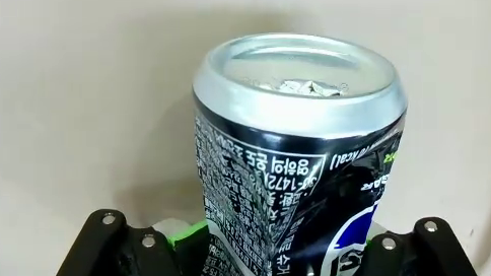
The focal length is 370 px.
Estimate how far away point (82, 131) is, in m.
0.120
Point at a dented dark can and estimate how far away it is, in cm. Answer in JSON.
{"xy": [299, 118], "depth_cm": 7.8}
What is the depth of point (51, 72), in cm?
11.0
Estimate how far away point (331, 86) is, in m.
0.091
